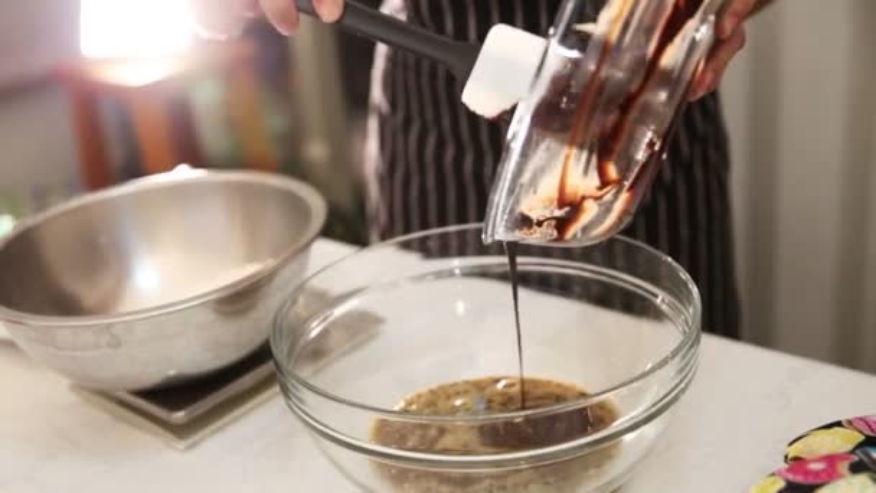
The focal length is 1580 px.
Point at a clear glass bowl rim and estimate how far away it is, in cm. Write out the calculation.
Location: (585, 401)
Endpoints: (270, 340), (698, 336)
Size in pixels = sqrt((698 - 270)^2 + (340 - 336)^2) = 428 px
Real size ≈ 25.0 cm
Distance from the camera = focal length * real size / size in pixels = 1580 * 25.0 / 428 = 92.3 cm
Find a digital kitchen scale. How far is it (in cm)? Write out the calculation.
Location: (193, 401)
Endpoints: (84, 398), (275, 384)
Size in pixels = sqrt((275 - 84)^2 + (398 - 384)^2) = 192 px
Real size ≈ 13.0 cm
Distance from the camera = focal length * real size / size in pixels = 1580 * 13.0 / 192 = 107.0 cm
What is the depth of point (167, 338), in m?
1.024
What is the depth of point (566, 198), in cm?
88.4
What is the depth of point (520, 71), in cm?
90.4
